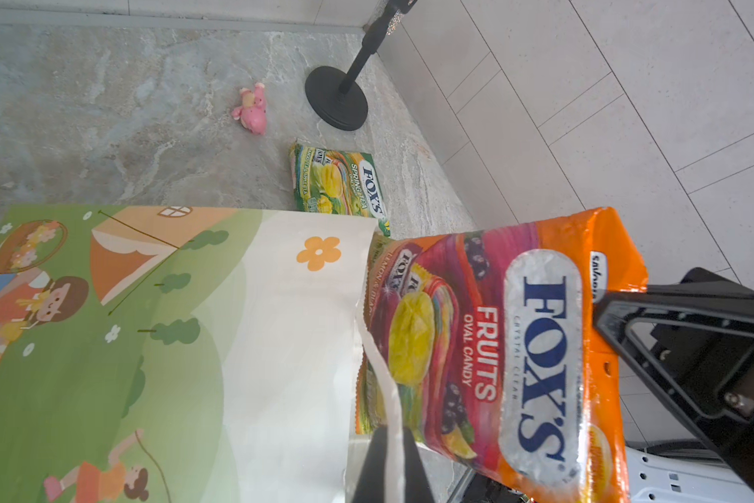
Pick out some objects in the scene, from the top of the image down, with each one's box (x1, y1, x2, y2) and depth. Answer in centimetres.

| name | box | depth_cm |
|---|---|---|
| pink pig figurine | [231, 82, 267, 135] | 45.4 |
| green candy bag | [290, 142, 390, 237] | 47.7 |

